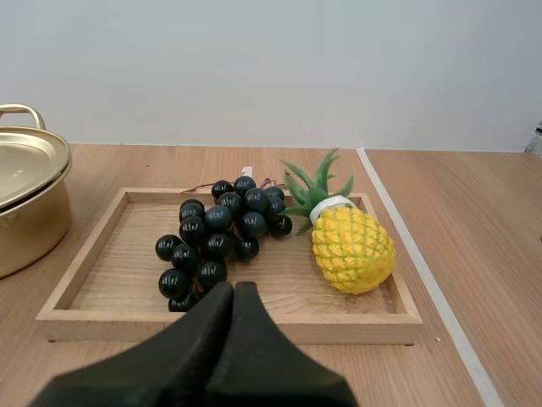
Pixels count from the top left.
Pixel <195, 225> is 5.9 cm above the table.
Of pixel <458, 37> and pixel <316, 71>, pixel <316, 71> is lower.
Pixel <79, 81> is 8.9 cm above the table.
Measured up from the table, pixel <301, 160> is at 0.0 cm.
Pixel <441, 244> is 0.0 cm above the table.
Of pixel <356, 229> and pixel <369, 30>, pixel <356, 229> is lower.
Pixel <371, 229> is 6.4 cm above the table.
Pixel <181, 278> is 4.3 cm above the table.
